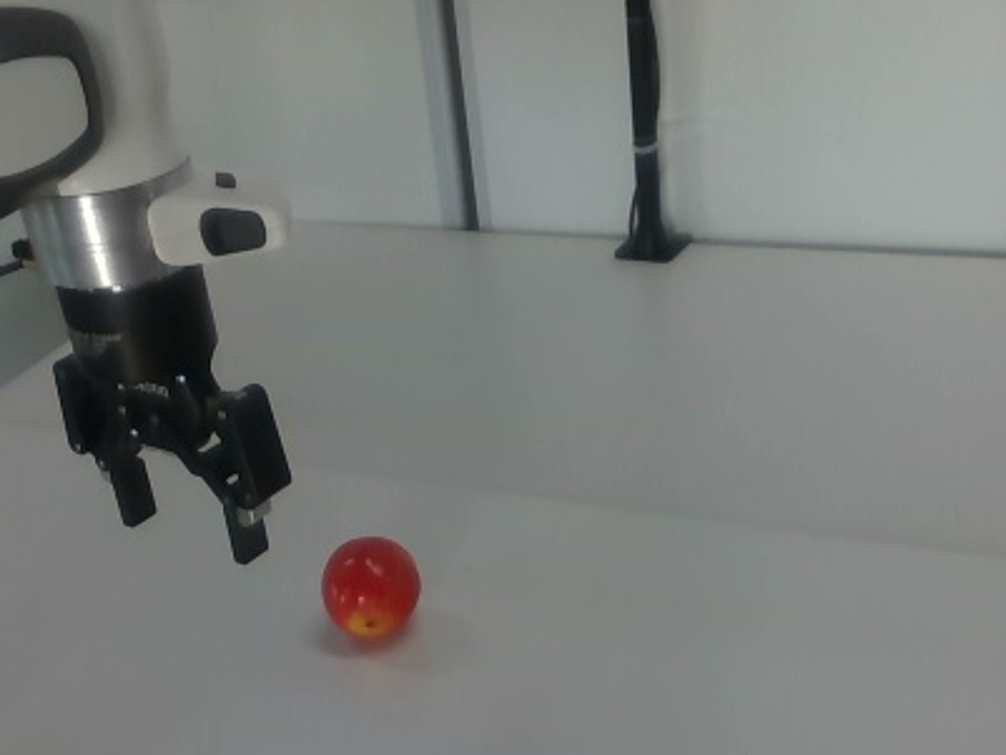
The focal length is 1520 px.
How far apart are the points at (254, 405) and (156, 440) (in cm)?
7.3
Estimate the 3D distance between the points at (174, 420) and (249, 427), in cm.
4.7
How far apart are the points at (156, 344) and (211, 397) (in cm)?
4.0
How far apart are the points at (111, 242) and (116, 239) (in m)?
0.003
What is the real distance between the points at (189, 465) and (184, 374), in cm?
5.1
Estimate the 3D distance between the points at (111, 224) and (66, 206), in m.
0.022
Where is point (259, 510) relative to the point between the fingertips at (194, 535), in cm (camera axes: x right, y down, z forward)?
4.3, -1.3, -4.5
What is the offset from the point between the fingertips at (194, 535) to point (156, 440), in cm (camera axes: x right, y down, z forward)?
-1.3, -5.1, -4.5
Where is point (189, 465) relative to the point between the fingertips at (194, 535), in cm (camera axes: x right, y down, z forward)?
0.7, -3.6, -6.2
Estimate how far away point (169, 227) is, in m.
0.740
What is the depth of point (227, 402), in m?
0.777
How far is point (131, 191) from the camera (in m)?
0.726
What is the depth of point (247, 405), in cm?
78.4
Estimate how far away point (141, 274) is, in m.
0.747
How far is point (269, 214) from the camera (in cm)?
75.1
